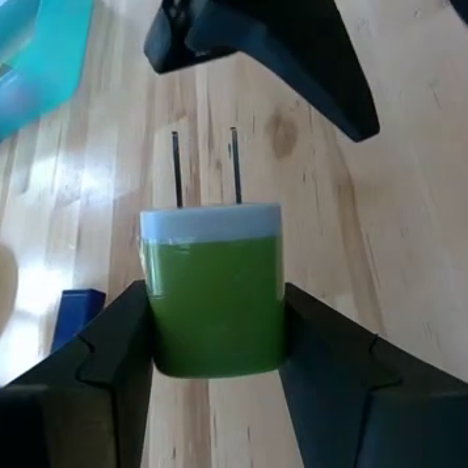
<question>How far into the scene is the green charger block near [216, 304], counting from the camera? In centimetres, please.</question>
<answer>around 8 centimetres</answer>
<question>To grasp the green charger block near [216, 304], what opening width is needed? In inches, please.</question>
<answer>around 1 inch</answer>
